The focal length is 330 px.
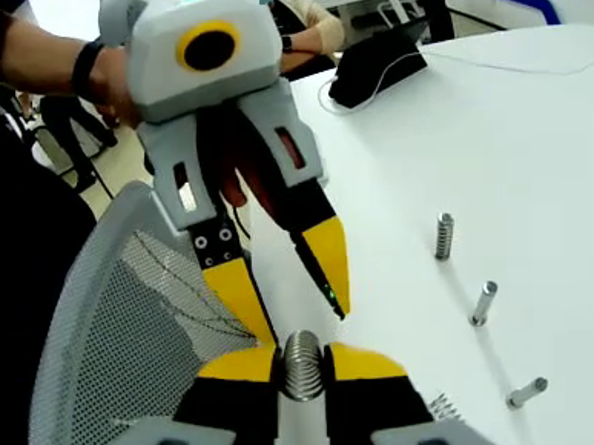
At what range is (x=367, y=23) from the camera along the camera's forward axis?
7.541ft

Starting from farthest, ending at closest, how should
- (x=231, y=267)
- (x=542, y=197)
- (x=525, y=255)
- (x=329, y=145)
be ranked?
(x=329, y=145) > (x=542, y=197) > (x=525, y=255) > (x=231, y=267)

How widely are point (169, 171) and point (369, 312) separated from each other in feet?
0.72

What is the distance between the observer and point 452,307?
26.5cm

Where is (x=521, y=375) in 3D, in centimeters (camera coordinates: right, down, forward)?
(18.3, 13.2, 19.9)

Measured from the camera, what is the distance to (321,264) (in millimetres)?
150

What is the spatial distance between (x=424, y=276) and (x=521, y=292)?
0.10 metres

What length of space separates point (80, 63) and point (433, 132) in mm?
449

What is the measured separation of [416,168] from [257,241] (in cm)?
22.5

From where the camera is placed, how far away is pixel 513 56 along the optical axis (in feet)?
1.74

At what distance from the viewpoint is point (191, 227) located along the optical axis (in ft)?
0.48

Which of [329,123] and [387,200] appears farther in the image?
[329,123]

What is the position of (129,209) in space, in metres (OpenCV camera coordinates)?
(-0.161, -0.010, 0.281)

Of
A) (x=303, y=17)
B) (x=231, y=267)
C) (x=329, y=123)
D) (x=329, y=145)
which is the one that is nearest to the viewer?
(x=231, y=267)

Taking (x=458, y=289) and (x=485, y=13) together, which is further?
(x=485, y=13)

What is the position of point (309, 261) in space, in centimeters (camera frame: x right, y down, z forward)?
(0.6, 1.9, 15.7)

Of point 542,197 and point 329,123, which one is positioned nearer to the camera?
point 542,197

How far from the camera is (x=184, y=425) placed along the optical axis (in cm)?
5.8

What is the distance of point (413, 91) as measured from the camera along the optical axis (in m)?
0.53

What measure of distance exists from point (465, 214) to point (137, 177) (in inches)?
98.30

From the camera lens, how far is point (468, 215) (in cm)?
32.3

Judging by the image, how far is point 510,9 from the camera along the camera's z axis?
197.8 cm

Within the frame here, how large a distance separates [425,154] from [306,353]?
0.37 meters
